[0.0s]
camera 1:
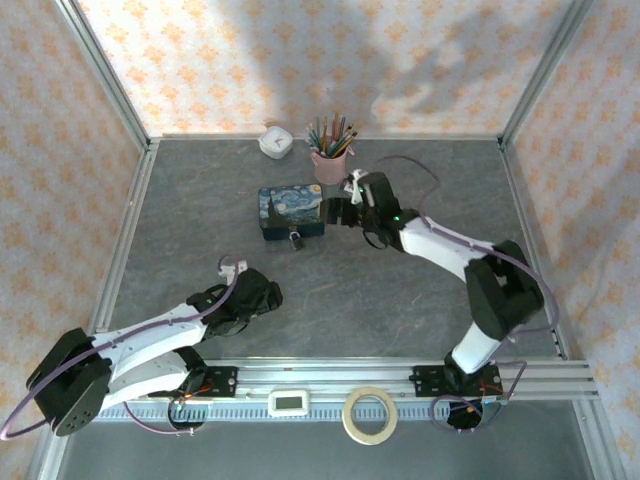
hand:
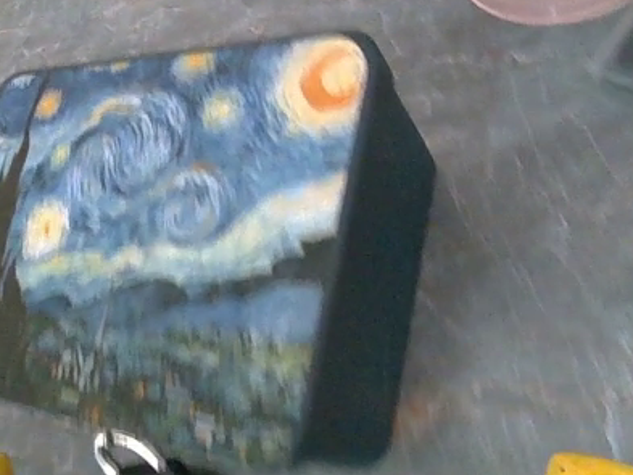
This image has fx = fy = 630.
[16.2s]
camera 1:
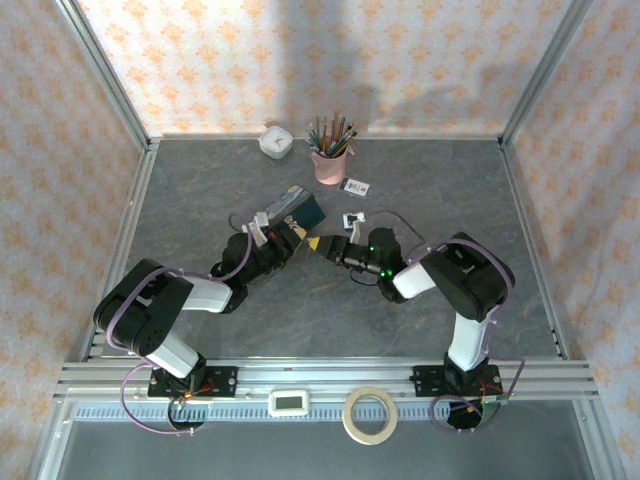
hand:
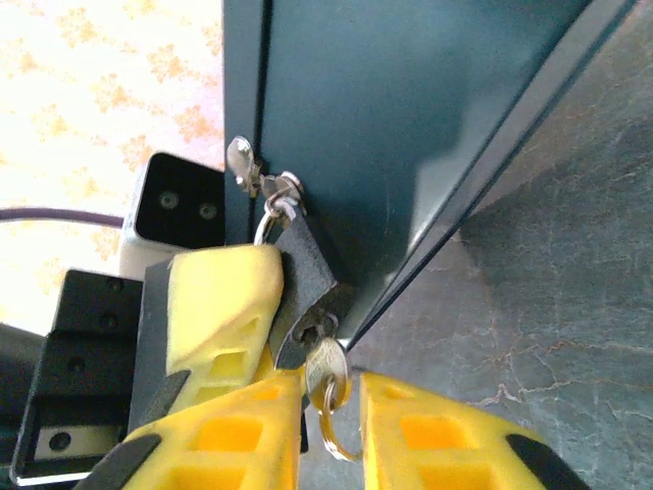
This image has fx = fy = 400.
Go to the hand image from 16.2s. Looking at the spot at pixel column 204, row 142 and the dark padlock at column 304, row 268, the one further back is the spot at pixel column 204, row 142.
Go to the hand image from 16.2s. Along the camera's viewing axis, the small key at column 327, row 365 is 10 cm out.
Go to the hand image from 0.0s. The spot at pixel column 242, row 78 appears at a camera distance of 20 cm.
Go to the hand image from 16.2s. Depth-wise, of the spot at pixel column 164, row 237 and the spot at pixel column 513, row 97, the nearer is the spot at pixel column 513, row 97.
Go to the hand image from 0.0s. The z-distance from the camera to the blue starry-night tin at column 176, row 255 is 19 cm.
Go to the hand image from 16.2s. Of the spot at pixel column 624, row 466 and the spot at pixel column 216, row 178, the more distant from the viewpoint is the spot at pixel column 216, row 178.
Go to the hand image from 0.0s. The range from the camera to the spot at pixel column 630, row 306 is 20 cm.
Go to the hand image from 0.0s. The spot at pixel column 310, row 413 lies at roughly 15 cm from the camera.
